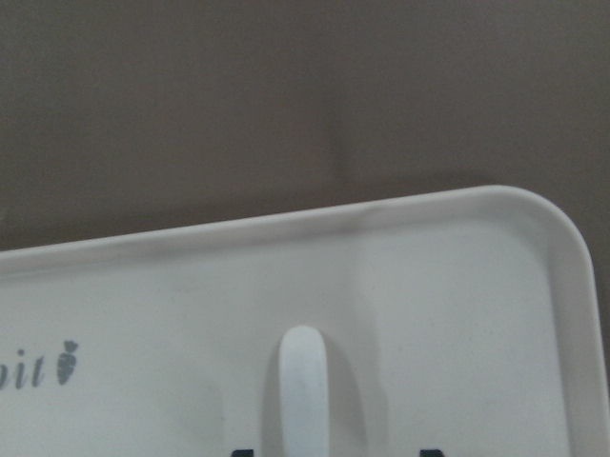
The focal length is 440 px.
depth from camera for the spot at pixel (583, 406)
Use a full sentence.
Relative to the camera, the spot at pixel (583, 406) sits at a depth of 16.8 cm.

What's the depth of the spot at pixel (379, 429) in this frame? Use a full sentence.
The camera is separated from the spot at pixel (379, 429) by 17.0 cm.

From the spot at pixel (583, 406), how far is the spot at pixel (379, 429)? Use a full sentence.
Going straight from the spot at pixel (583, 406) to the spot at pixel (379, 429) covers 7.8 cm.

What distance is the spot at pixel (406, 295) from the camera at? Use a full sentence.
The spot at pixel (406, 295) sits 17.0 cm from the camera.

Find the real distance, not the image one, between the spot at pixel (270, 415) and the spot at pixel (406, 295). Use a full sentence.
In the real scene, the spot at pixel (270, 415) and the spot at pixel (406, 295) are separated by 7.0 cm, point to point.

